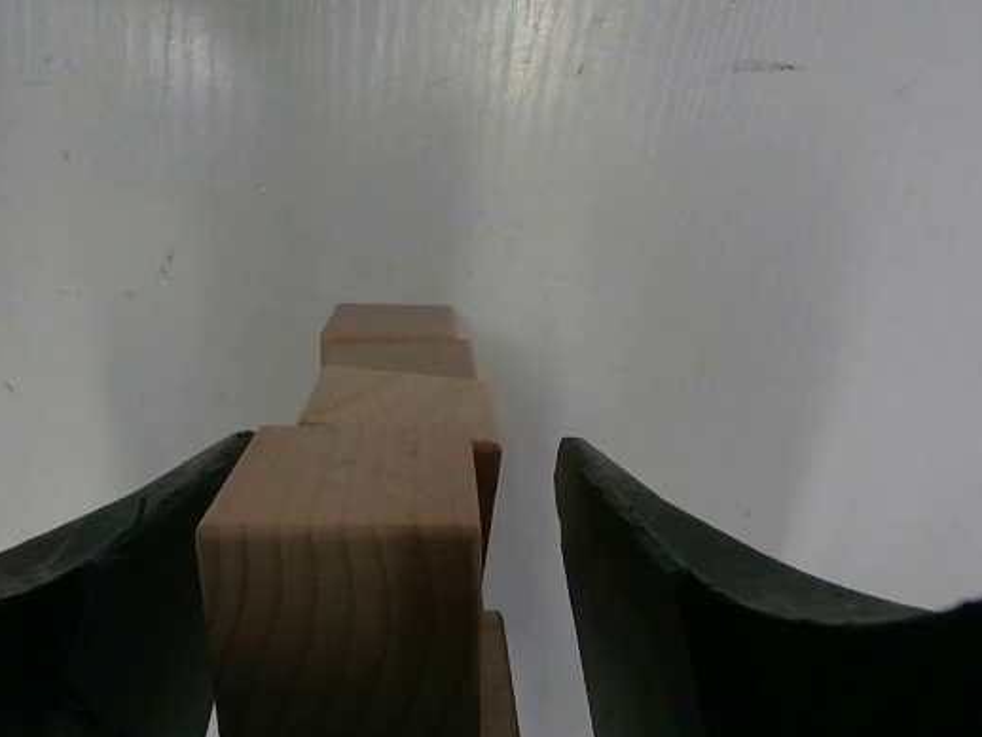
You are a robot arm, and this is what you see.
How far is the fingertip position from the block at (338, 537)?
around 7.3 centimetres
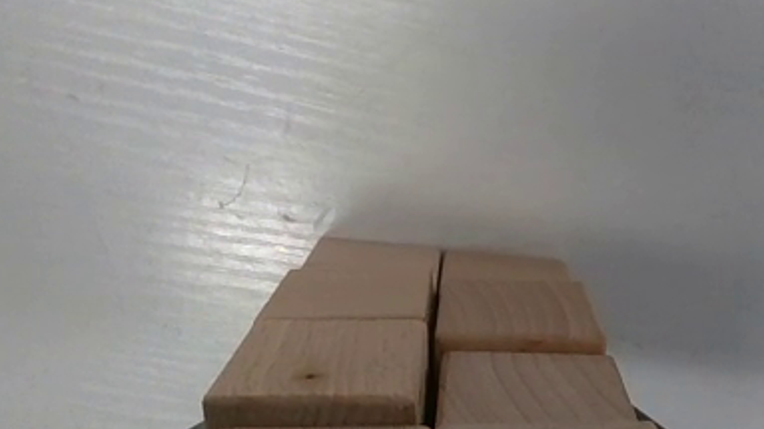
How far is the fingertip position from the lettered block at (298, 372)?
around 4.1 centimetres
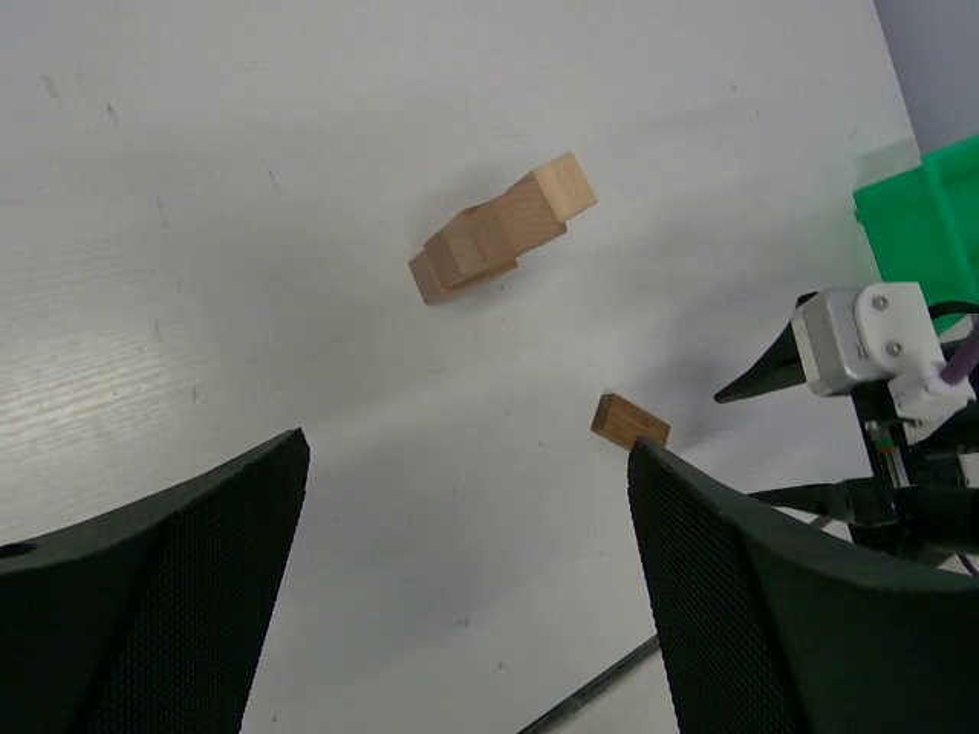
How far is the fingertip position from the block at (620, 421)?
around 30.3 centimetres
